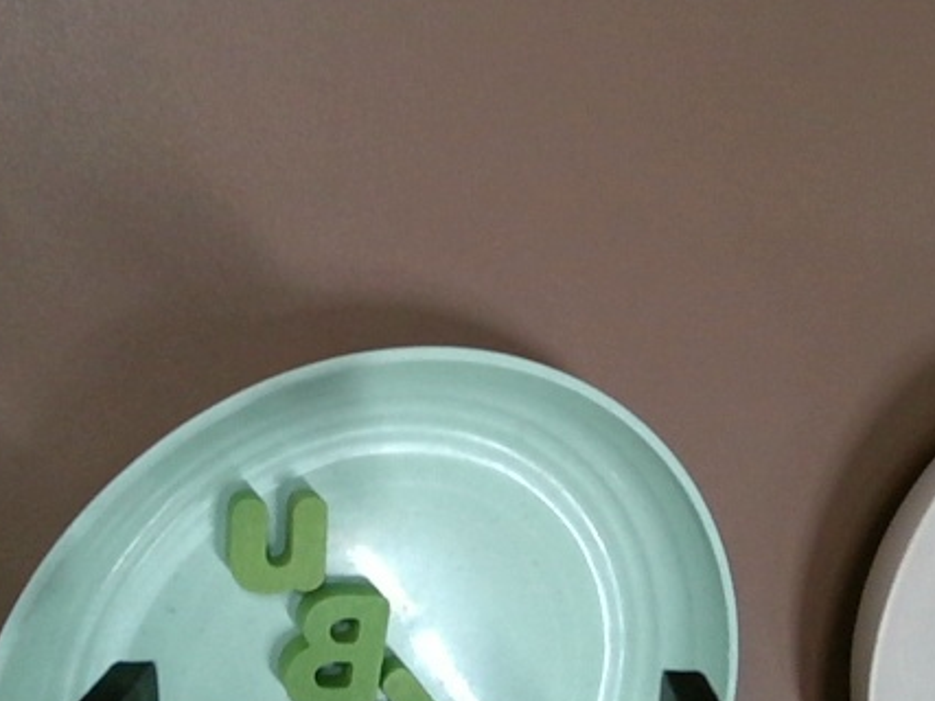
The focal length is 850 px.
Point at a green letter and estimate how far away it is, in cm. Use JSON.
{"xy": [298, 570], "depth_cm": 20.6}
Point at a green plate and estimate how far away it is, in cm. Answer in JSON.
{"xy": [537, 542], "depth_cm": 23.9}
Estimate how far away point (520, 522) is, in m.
0.23
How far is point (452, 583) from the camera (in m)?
0.23
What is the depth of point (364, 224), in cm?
21.2
